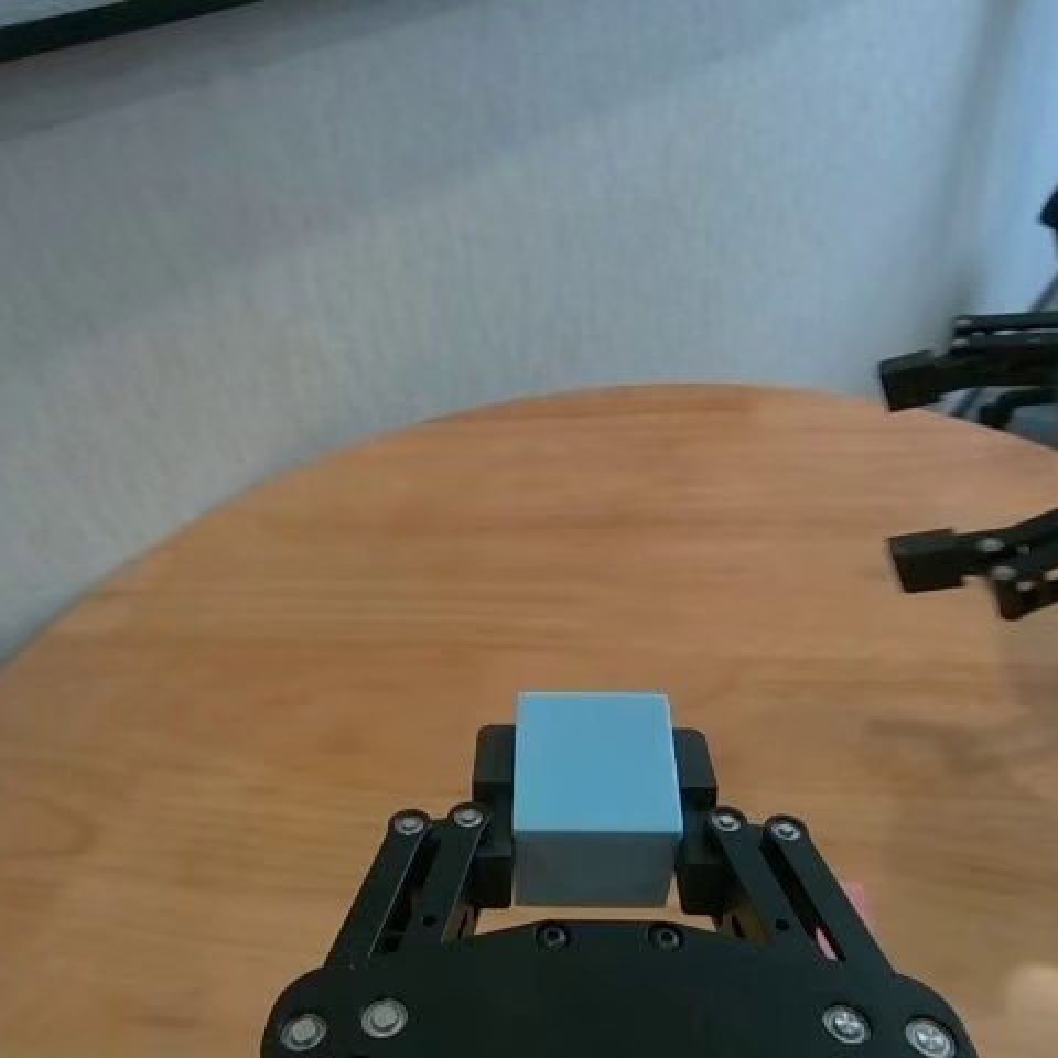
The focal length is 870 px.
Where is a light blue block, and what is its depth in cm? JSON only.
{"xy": [598, 821], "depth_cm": 14.7}
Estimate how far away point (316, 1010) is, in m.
0.099
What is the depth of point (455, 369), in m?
0.628
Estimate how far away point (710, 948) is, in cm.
10.9
